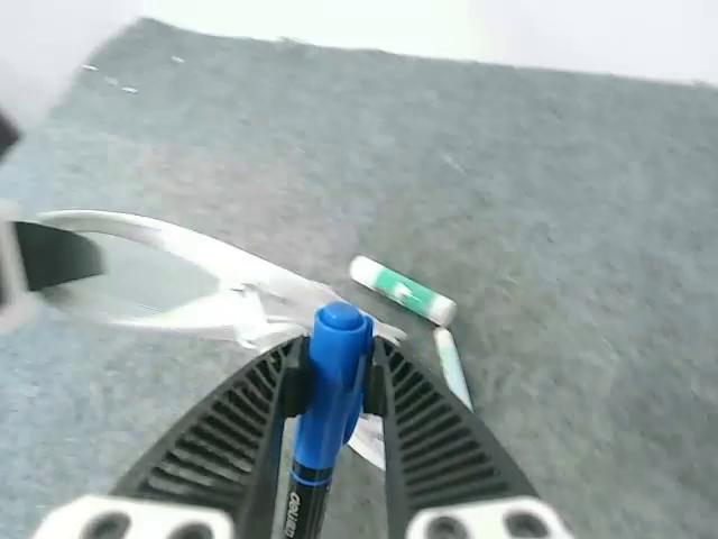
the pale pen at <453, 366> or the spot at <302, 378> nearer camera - The spot at <302, 378>
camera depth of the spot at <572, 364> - 33.5 cm
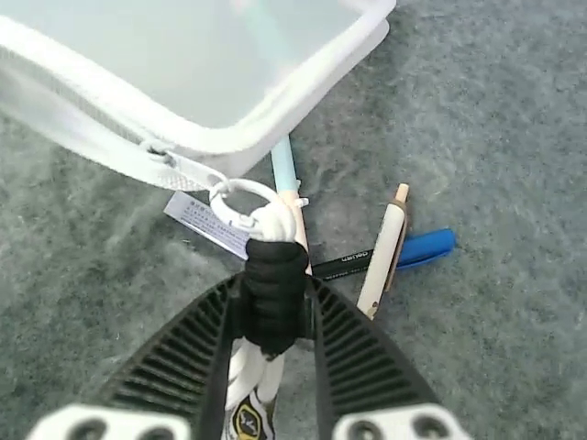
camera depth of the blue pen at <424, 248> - 23.7 cm
